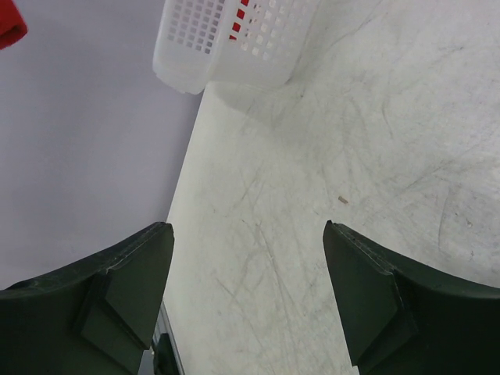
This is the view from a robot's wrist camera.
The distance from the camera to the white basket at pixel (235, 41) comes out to 26 cm.
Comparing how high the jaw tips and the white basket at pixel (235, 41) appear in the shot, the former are lower.
